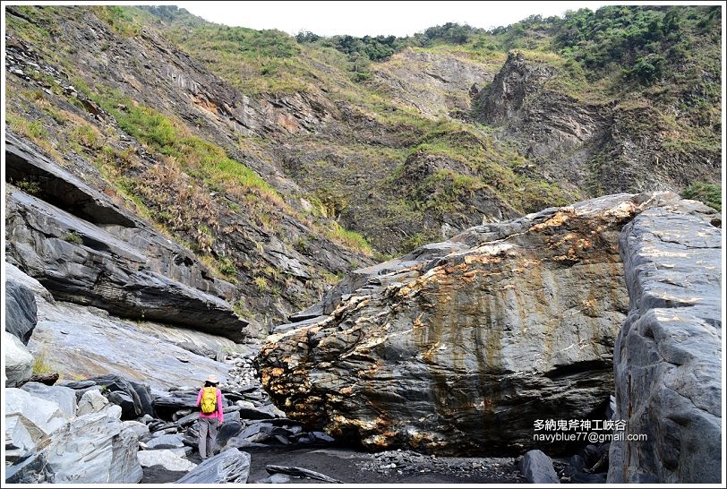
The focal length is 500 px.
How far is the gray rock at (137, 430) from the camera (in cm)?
662.9
